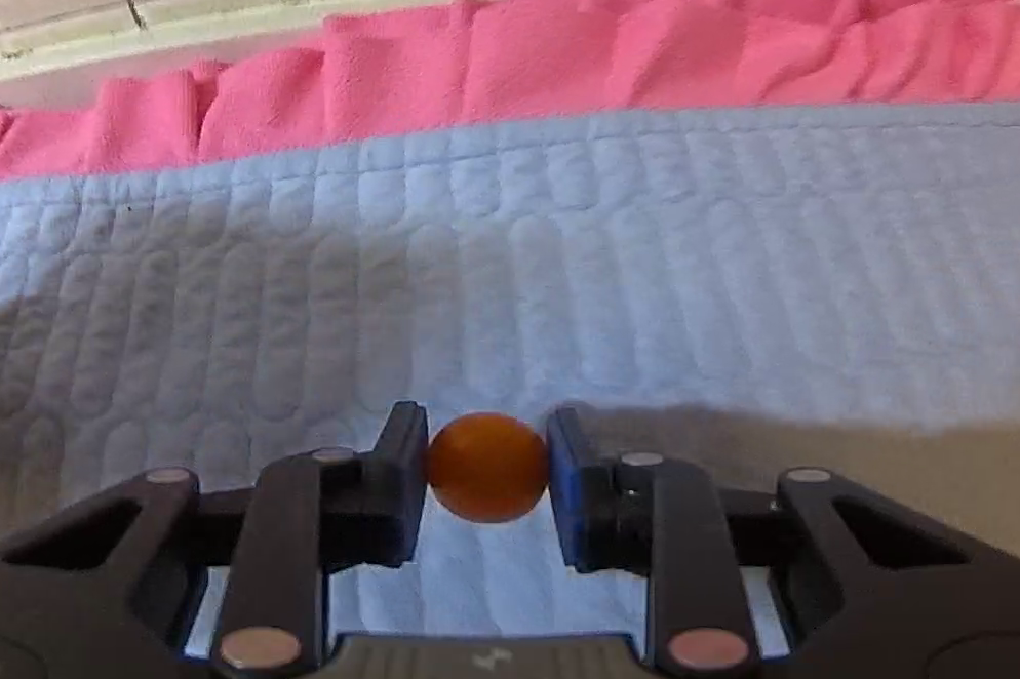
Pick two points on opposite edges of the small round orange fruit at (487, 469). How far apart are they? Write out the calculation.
Physical span: about 2.0 cm
Opposite edges: (487, 412), (487, 523)
Span in pixels = 523 - 412 = 111 px
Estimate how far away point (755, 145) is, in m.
0.254
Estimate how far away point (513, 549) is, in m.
0.182
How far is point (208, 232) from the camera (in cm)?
24.9
